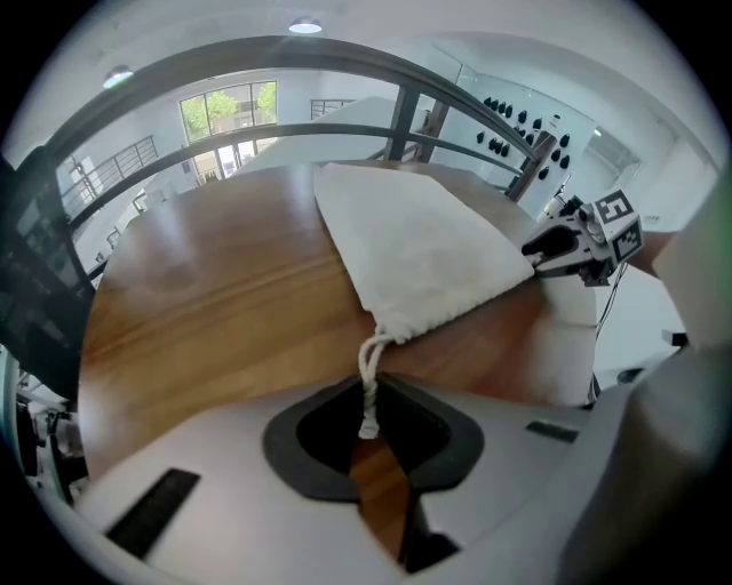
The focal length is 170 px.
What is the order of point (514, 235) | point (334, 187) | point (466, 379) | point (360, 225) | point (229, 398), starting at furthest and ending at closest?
point (514, 235)
point (334, 187)
point (360, 225)
point (466, 379)
point (229, 398)

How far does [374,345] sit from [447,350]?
0.059m

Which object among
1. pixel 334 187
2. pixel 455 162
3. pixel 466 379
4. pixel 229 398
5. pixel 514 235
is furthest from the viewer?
pixel 455 162

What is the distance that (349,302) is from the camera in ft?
0.445

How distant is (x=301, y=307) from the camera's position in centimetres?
12.6

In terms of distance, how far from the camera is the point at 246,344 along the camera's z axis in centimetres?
10.4

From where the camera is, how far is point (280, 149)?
128.3 centimetres

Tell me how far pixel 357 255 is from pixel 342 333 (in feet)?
0.238

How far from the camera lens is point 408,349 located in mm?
125

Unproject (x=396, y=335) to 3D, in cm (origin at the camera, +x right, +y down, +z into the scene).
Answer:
(2.1, 3.5, 13.0)

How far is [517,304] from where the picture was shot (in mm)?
171

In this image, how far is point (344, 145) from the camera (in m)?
1.537

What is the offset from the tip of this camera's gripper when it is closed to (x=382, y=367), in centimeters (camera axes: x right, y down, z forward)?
(0.2, 0.4, 1.2)

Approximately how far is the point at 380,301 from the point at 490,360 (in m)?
0.111

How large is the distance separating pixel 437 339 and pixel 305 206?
8.09 inches

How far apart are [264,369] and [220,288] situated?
8.3 cm

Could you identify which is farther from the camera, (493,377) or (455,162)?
(455,162)

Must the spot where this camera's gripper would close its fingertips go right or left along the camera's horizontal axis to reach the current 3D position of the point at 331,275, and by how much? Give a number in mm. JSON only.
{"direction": "left", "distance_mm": 41}

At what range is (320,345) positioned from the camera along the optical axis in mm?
113

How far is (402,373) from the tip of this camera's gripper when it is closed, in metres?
0.015

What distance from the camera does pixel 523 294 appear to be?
0.604ft

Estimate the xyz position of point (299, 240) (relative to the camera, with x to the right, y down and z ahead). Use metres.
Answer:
(-0.071, -0.050, 0.163)

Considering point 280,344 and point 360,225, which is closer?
point 280,344

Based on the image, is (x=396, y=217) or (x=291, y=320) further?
(x=396, y=217)

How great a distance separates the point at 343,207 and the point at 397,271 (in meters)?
0.106

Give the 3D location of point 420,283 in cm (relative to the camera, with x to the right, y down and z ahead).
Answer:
(4.5, -0.6, 14.9)

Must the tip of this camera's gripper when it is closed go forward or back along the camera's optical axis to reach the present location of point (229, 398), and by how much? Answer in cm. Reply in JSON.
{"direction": "back", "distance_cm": 2.7}
